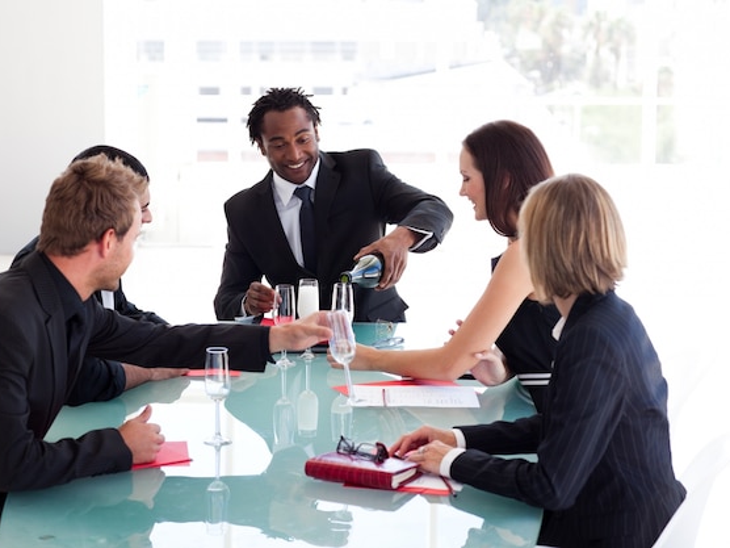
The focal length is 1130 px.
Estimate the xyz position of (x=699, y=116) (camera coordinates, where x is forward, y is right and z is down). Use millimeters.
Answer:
(12357, 3646, -1720)

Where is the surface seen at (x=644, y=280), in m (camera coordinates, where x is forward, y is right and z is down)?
(9.03, 2.23, 0.05)

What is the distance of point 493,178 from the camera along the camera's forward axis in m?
3.14

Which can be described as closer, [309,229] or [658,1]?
[309,229]

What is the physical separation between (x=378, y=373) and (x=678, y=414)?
0.84m

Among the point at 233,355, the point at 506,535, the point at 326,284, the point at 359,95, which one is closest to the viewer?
the point at 506,535

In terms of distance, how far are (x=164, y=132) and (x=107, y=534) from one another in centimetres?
924

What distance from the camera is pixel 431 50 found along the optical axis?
12.1 meters

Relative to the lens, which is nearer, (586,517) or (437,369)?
(586,517)

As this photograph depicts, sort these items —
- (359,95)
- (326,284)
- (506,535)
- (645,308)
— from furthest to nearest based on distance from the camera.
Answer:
(359,95) > (645,308) > (326,284) > (506,535)

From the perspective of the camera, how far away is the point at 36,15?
32.9ft

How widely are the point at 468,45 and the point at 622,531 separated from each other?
10.6 m

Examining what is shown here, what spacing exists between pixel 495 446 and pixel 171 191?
8936 millimetres

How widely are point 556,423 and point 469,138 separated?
132 centimetres

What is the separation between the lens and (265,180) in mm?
4327

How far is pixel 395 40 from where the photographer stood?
39.3ft

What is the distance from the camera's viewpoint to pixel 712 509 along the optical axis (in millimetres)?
4241

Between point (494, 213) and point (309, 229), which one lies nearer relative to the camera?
point (494, 213)

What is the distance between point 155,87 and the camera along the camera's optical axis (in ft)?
35.3

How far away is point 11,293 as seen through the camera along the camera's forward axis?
229 cm

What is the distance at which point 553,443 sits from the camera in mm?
2075

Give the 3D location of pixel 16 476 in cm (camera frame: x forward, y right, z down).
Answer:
(215, -67, 39)

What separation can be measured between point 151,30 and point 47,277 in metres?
9.54
